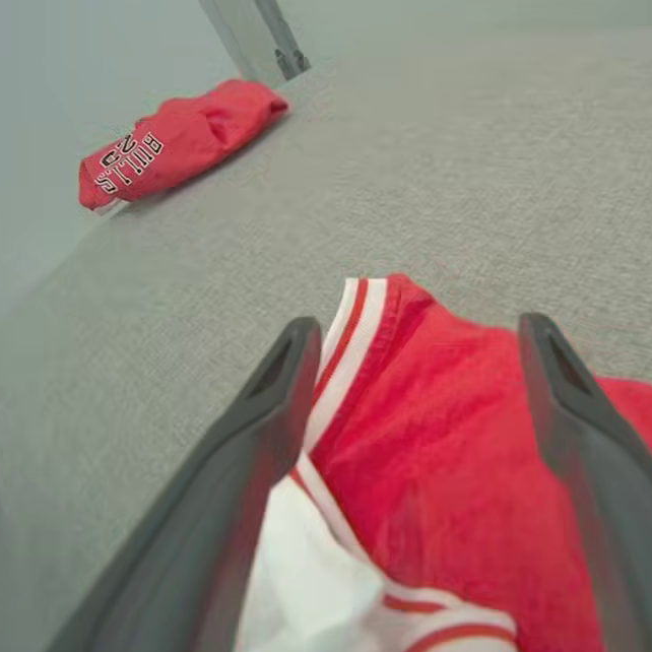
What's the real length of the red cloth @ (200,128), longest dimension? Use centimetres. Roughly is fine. 20 cm
